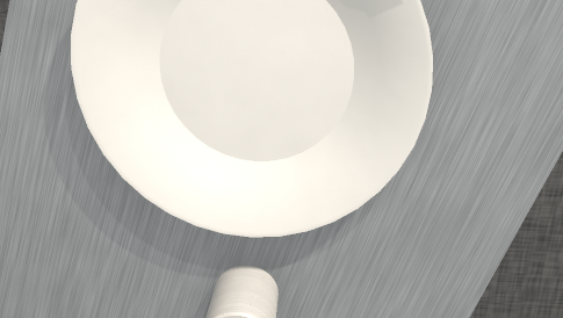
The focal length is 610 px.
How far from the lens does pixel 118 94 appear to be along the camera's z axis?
1.158 ft

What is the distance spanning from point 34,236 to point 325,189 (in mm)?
191

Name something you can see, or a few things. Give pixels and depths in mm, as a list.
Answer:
- plate (252, 64): 353 mm

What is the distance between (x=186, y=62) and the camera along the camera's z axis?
1.163 ft

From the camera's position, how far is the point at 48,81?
368mm

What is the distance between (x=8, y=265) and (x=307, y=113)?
22.2 centimetres

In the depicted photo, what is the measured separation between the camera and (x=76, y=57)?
0.338m

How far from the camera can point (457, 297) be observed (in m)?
0.406

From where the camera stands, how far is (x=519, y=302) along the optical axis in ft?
1.332

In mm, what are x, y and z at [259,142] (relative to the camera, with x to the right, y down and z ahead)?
(-13, -10, 369)

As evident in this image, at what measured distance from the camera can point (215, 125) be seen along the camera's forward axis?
0.367 meters

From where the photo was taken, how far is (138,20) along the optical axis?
34.2 centimetres

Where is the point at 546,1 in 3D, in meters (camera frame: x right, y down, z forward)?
(0.149, -0.089, 0.334)
